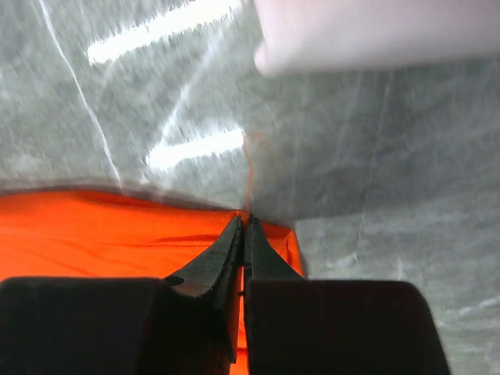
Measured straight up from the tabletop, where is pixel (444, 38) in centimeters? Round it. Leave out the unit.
3
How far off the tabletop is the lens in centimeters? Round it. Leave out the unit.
11
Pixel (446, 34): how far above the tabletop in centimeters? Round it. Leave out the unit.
3
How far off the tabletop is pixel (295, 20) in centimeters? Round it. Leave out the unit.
3
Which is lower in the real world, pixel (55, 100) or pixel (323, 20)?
pixel (55, 100)
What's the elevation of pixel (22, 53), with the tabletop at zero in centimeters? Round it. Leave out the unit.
0
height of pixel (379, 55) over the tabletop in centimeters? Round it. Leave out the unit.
3
